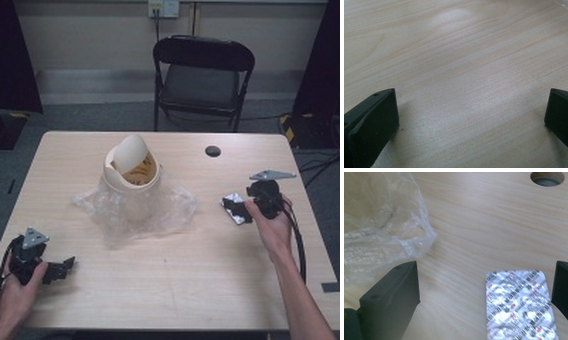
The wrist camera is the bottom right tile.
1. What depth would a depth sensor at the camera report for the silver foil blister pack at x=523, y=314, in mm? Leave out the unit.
152
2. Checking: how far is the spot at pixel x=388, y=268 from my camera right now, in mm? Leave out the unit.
174
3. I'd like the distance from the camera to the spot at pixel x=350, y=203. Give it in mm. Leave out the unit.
213
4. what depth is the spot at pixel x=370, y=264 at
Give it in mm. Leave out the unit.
169
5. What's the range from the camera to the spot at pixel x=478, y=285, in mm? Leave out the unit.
189
